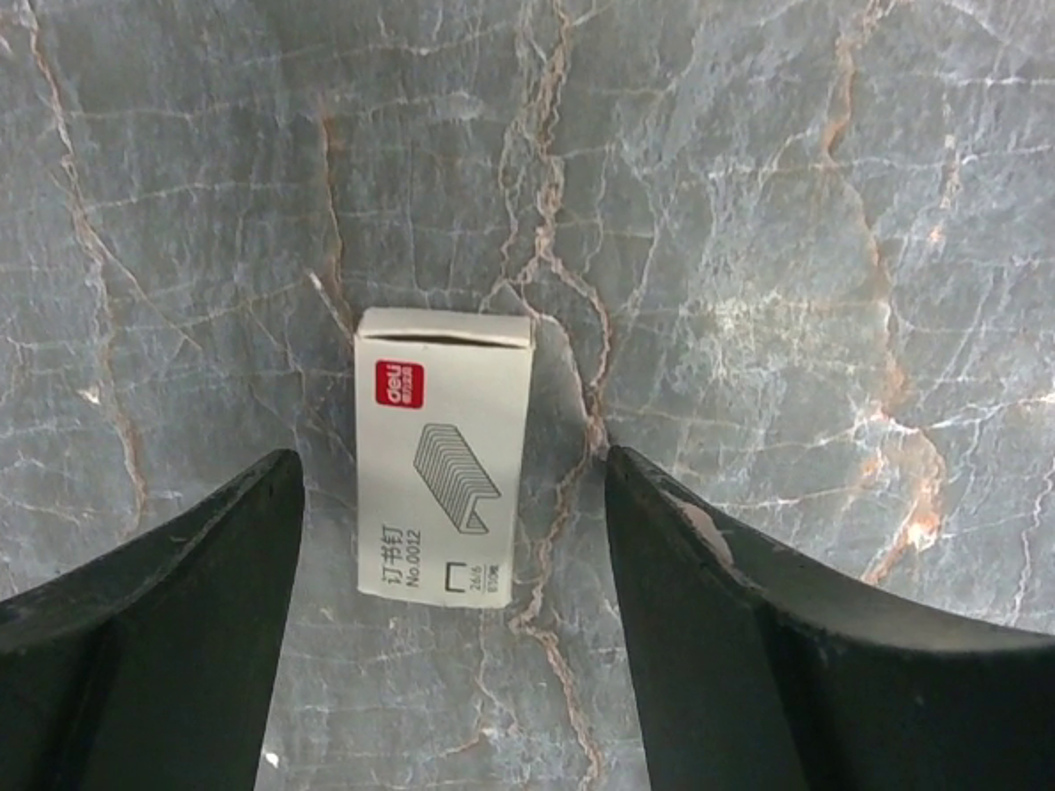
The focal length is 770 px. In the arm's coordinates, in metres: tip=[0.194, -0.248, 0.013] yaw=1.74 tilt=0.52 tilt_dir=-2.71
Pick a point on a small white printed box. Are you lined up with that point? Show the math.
Small white printed box: at (442, 454)
Going straight down, the gripper lands at: (450, 463)
Gap right in the image ≈ 0.001 m
Gap up in the image ≈ 0.009 m
Image right, in the arm's axes = (cos(yaw), sin(yaw)) = (cos(1.74), sin(1.74)) = (-0.168, 0.986)
Image up, in the arm's axes = (-sin(yaw), cos(yaw)) = (-0.986, -0.168)
Move = gap right × image right + gap up × image up = 0.001 × (-0.168, 0.986) + 0.009 × (-0.986, -0.168) = (-0.009, -0.001) m
New position = tip + move = (0.194, -0.248) + (-0.009, -0.001) = (0.185, -0.249) m
Length of the move = √((-0.009)² + (-0.001)²) = 0.009 m
Lined up (within 0.02 m)? 0.009 < 0.02, so yes
